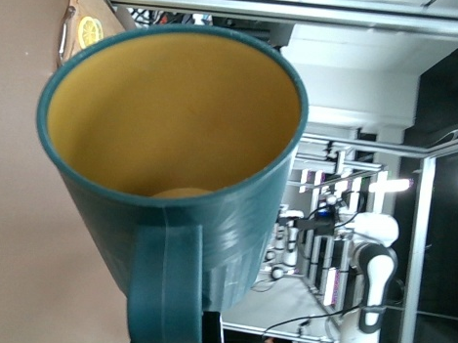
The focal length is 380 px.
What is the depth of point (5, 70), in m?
0.492
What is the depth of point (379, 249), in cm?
103.3
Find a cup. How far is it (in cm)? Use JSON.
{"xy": [172, 126], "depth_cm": 16.4}
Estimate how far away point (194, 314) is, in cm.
9.2
